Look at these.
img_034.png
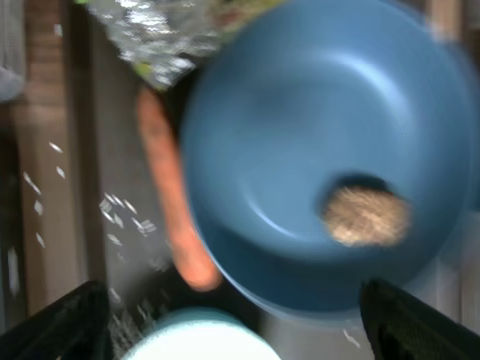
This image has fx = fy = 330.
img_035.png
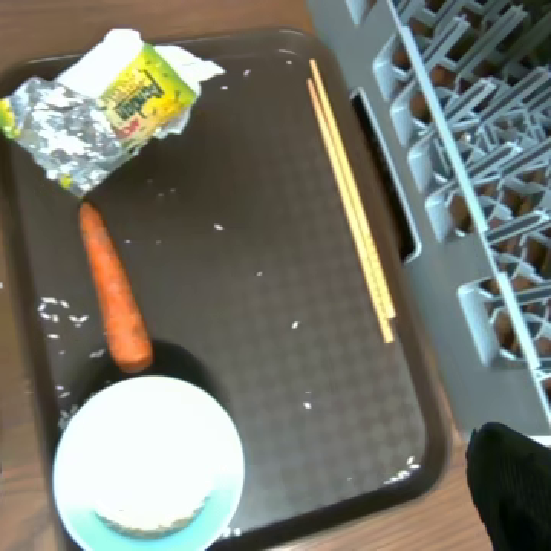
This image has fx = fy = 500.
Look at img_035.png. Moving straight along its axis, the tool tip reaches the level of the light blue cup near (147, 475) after 18cm.
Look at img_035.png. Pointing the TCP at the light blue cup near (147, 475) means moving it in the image down.
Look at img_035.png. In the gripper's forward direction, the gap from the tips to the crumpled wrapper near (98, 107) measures 34cm.
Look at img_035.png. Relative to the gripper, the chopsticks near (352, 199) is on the right.
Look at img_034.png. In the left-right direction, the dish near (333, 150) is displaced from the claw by 7cm to the right.
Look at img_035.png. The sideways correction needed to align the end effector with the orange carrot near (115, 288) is 9cm to the left.
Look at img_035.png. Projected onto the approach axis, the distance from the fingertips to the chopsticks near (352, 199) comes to 34cm.
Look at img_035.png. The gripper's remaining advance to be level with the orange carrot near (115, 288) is 25cm.
